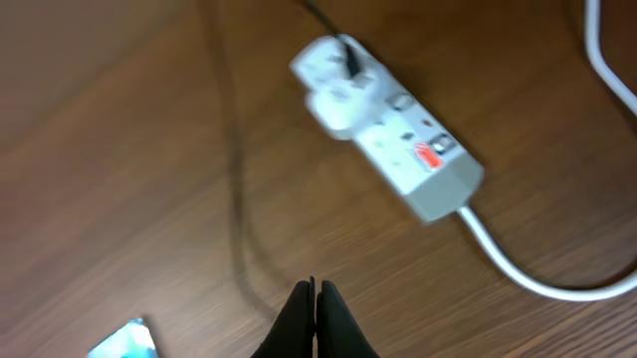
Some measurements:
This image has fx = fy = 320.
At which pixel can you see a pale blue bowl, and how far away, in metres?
No pale blue bowl in this image.
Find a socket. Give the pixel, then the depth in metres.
(399, 129), 0.283 meters
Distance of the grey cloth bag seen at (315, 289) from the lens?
Not found.
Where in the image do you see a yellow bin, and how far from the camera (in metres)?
No yellow bin visible.
